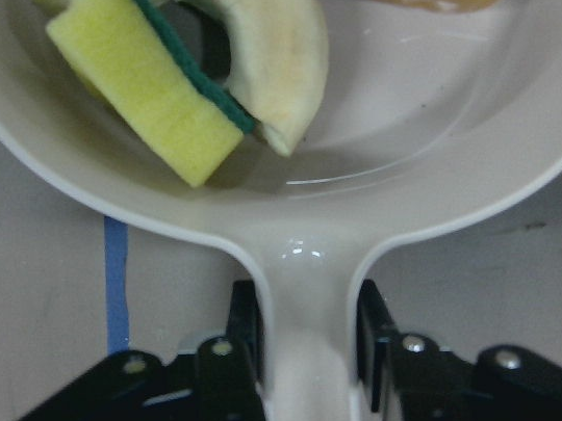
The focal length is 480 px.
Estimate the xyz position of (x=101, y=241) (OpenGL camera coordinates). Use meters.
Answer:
(-0.077, -0.013, -0.205)

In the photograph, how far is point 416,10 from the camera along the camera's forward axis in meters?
0.192

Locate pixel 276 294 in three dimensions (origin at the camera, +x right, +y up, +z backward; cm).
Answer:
(-0.1, -2.4, -14.0)

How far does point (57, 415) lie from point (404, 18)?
179mm

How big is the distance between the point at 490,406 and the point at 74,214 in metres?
0.170

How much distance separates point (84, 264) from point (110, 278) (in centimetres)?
1.2

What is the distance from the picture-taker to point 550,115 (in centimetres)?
15.8

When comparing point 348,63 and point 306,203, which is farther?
point 348,63

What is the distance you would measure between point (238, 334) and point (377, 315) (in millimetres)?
36

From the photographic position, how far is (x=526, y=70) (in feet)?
0.587

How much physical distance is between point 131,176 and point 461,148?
11.9 centimetres

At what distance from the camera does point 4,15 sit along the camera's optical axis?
0.506 feet

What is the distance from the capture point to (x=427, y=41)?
193 millimetres

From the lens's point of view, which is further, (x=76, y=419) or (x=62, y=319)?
(x=62, y=319)

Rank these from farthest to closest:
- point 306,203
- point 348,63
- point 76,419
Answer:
point 348,63
point 306,203
point 76,419

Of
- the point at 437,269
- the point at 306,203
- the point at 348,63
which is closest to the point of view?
the point at 306,203

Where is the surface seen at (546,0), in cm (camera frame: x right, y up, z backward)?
(9.8, 7.8, -18.0)

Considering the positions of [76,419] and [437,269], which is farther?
[437,269]

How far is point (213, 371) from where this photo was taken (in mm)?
97

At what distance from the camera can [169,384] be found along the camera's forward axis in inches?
3.99

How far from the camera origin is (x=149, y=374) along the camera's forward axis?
0.320 feet

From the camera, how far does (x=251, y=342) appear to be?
0.118 metres

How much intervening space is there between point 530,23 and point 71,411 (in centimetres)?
19.6
